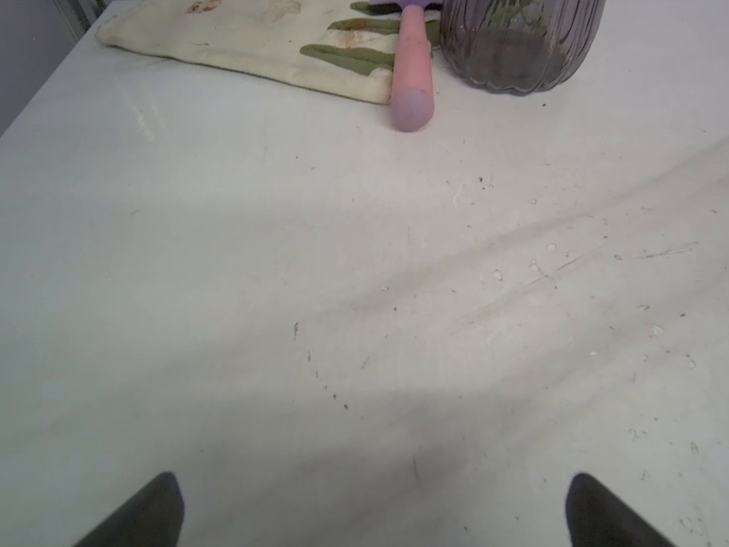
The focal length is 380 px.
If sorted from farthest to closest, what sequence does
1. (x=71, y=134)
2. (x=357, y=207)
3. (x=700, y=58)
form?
(x=700, y=58)
(x=71, y=134)
(x=357, y=207)

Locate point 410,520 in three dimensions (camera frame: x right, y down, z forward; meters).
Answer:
(0.016, 0.078, 0.127)

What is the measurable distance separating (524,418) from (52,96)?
1.155 feet

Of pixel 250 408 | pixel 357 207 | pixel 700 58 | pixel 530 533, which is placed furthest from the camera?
pixel 700 58

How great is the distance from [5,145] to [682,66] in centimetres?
46.5

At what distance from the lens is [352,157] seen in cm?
23.1

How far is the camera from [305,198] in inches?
8.38

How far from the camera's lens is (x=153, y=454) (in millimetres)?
143

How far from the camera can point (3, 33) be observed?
301 mm

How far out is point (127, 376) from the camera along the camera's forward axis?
16.0 centimetres

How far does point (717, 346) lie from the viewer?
0.156m

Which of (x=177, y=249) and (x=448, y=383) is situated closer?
(x=448, y=383)

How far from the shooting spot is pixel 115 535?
0.245 feet

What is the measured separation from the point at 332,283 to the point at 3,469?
13.7 centimetres

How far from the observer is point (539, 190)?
21.0 centimetres

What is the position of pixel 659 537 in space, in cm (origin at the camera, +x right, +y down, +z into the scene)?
(5.6, 4.7, 6.9)

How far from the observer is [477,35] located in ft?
0.815

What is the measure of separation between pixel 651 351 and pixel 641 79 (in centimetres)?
20.9

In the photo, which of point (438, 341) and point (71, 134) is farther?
point (71, 134)

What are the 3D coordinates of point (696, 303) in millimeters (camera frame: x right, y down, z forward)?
(151, 13, 168)

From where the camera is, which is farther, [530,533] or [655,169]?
[655,169]

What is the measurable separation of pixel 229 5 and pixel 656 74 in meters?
0.336

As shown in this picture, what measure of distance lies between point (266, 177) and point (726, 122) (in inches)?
11.47
